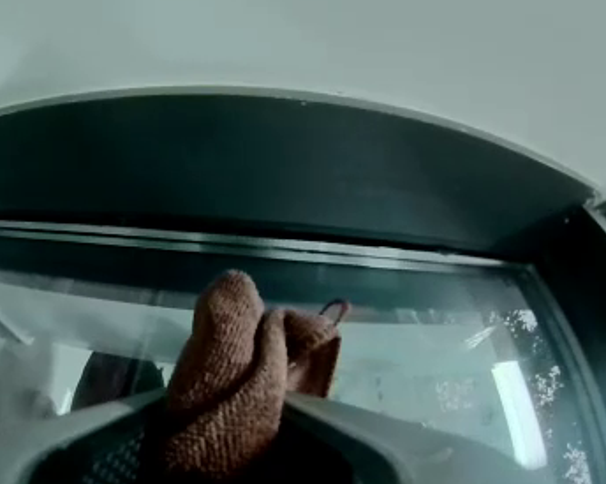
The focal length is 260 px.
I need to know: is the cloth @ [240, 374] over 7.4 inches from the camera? No
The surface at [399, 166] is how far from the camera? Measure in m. 0.186 metres
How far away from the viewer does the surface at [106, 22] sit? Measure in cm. 12.1 centimetres
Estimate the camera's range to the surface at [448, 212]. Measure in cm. 21.4 centimetres
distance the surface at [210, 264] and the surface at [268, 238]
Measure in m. 0.061 metres
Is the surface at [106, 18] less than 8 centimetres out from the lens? No
